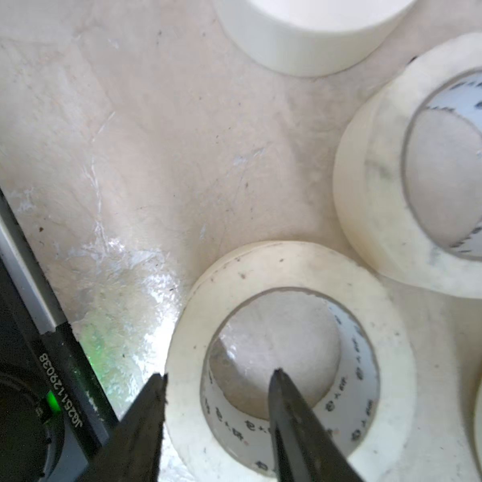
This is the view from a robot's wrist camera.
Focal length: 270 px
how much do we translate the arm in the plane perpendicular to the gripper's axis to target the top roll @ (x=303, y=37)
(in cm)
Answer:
3.8cm to the right, 10.8cm up.
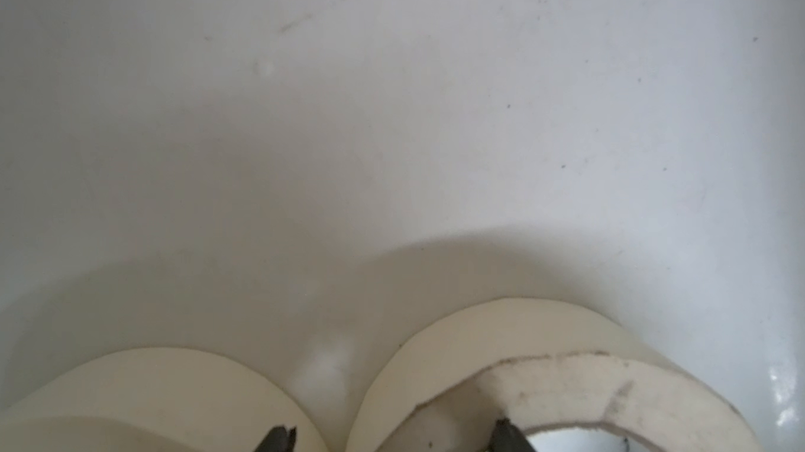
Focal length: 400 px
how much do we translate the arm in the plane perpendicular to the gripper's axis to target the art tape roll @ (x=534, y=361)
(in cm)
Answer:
3.1cm to the right, 2.2cm up.
